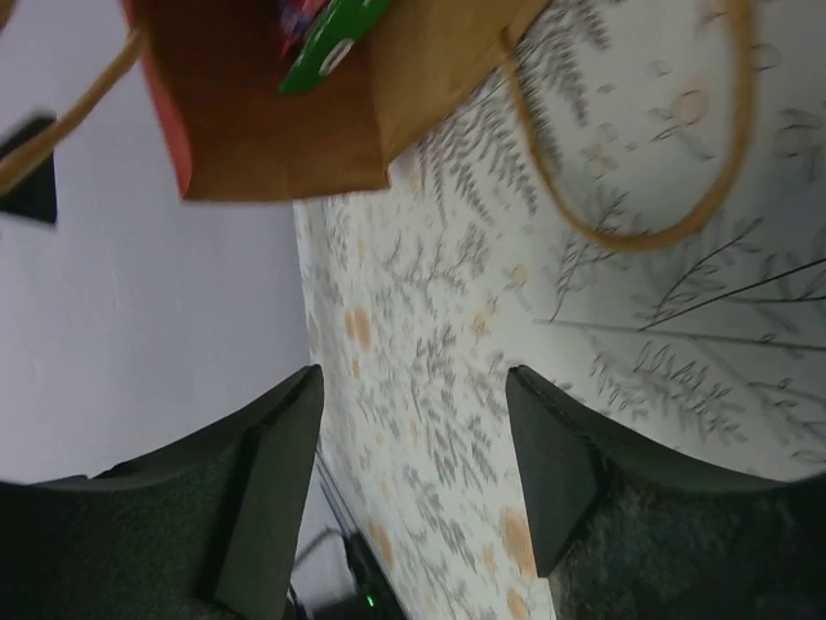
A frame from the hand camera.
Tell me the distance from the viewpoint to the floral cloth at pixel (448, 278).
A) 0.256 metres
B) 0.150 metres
A) 0.256 metres
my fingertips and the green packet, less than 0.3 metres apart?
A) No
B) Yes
B) Yes
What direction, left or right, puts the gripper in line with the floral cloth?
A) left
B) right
B) right
